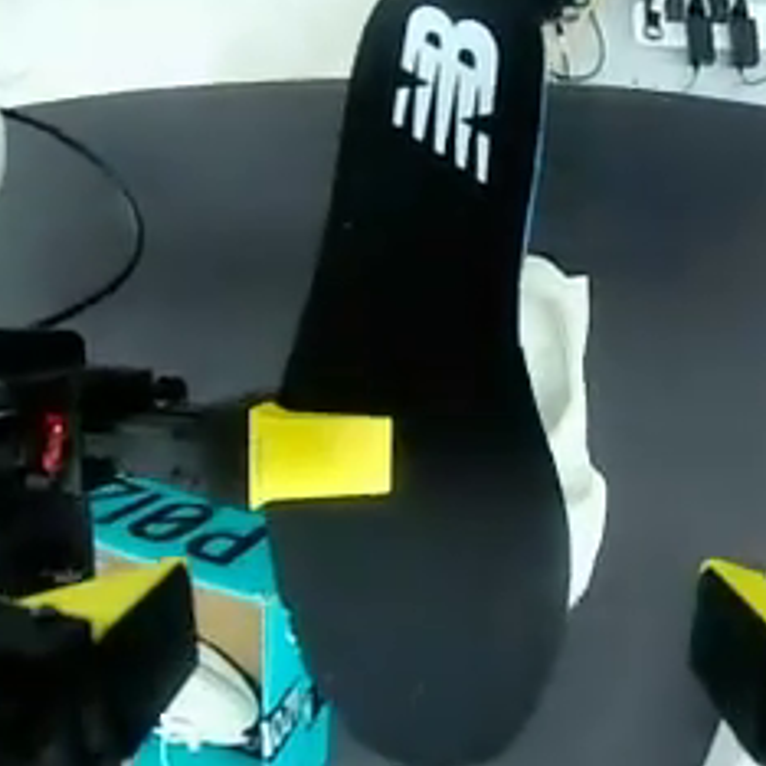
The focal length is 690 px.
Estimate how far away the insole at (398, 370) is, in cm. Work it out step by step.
True size ≈ 7.0 cm
Edge pixels: (284, 374), (523, 367)
Apparent size = sqrt((523 - 284)^2 + (374 - 367)^2) = 239 px
Distance = focal length * true size / apparent size = 690 * 7.0 / 239 = 20.2 cm
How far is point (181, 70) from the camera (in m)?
1.47
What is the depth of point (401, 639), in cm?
19.4
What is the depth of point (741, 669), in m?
0.08
